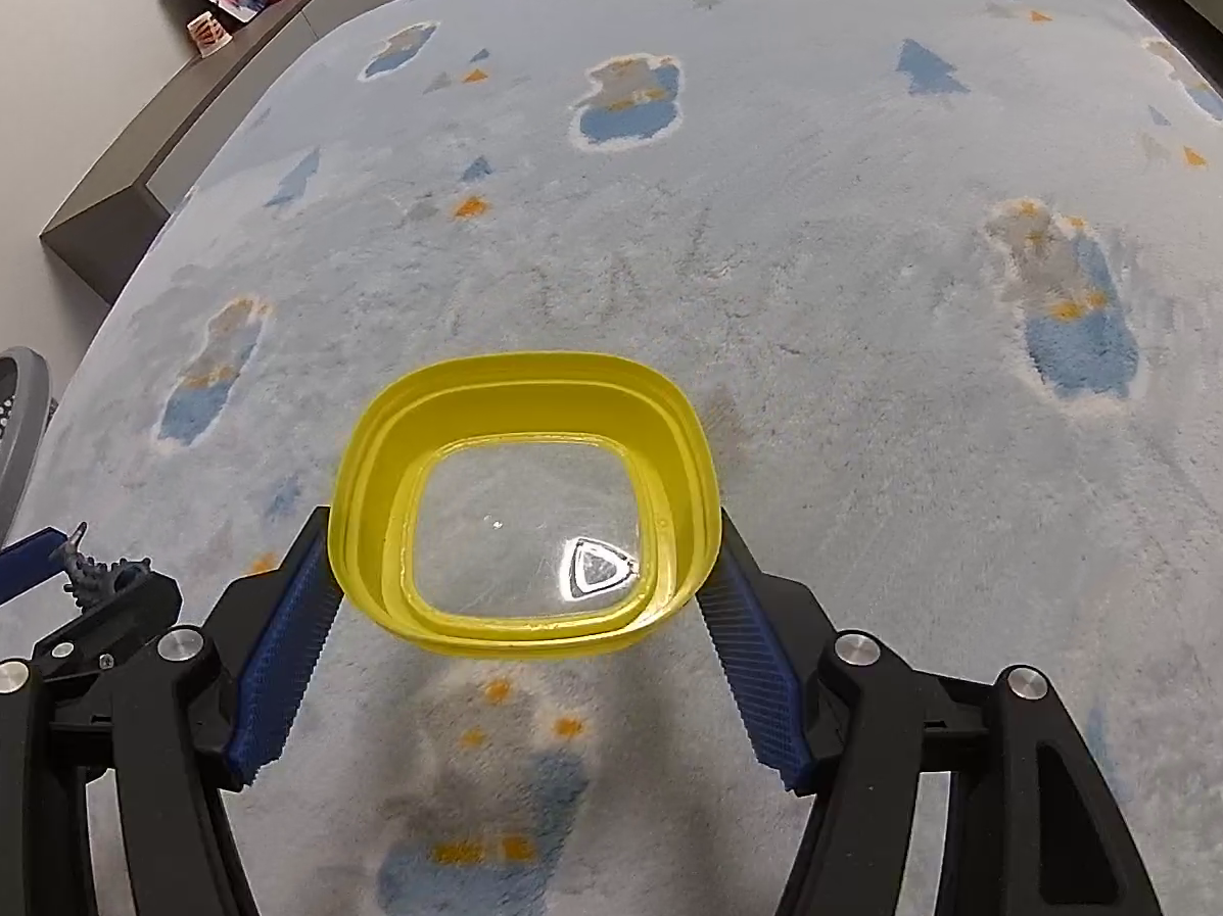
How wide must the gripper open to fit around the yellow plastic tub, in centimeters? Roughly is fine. Approx. 7 centimeters
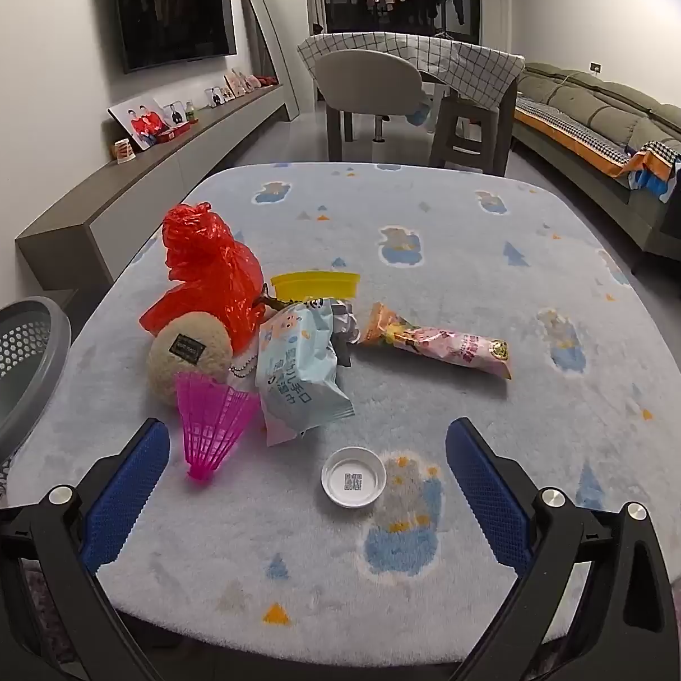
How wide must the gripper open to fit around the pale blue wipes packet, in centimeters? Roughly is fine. Approx. 5 centimeters
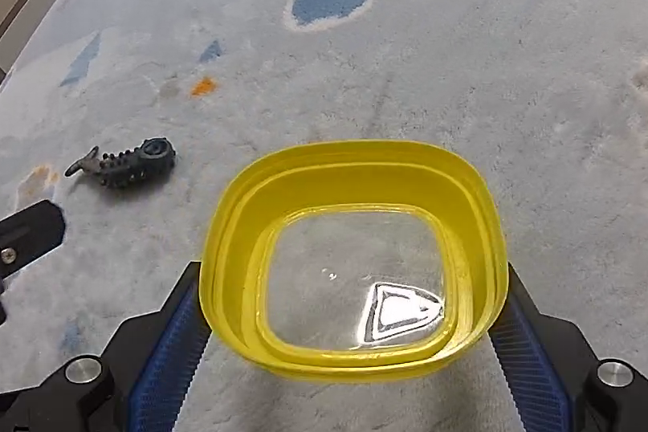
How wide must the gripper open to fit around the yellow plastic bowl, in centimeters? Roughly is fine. Approx. 7 centimeters
